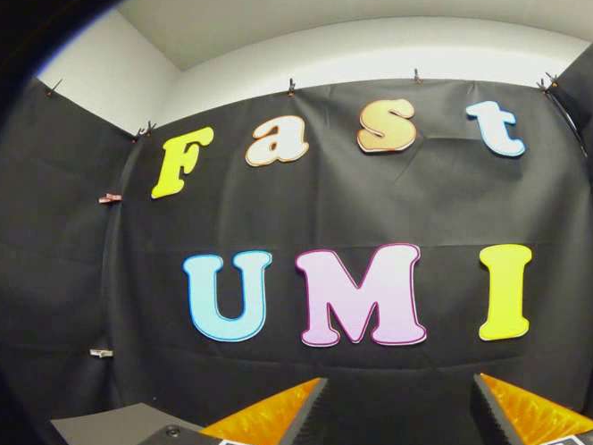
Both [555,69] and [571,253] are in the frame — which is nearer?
[571,253]

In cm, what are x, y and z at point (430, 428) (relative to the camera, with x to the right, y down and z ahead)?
(28.3, 58.6, 49.5)

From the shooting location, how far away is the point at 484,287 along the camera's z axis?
548mm

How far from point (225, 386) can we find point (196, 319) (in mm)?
233

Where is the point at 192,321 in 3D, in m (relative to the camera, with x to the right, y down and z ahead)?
(-0.330, 0.305, 0.787)

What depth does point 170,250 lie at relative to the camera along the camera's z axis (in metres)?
0.861

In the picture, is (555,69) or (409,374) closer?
(409,374)

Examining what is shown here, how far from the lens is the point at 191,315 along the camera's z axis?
0.791 m

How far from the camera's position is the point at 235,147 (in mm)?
879

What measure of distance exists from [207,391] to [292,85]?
112.6cm

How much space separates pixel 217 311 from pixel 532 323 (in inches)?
32.48

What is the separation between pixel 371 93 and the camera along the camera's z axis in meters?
0.795

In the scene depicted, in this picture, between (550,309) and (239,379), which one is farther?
(239,379)

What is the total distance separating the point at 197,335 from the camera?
30.40 inches

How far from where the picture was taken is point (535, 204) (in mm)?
547

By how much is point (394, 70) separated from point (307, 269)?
796 millimetres

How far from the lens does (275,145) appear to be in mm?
838

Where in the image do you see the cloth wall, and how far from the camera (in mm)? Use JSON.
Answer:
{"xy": [395, 197], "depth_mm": 677}
